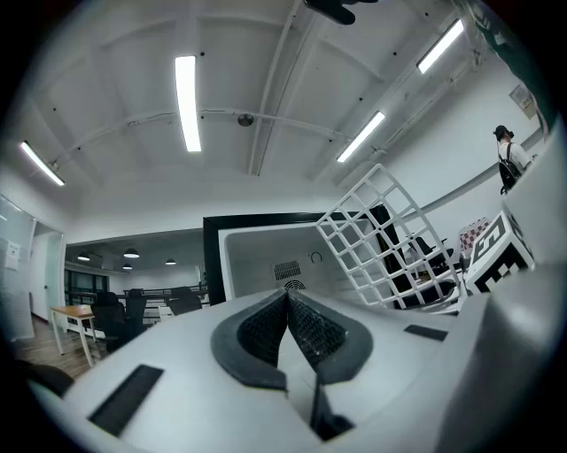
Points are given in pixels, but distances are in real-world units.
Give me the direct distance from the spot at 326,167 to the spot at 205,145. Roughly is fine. Approximately 9 feet
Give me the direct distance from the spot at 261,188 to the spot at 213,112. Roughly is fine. Approximately 6 feet
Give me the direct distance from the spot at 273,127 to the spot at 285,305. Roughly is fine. Approximately 8 feet
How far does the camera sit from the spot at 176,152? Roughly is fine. Approximately 7 feet
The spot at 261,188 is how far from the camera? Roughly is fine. Approximately 10 feet
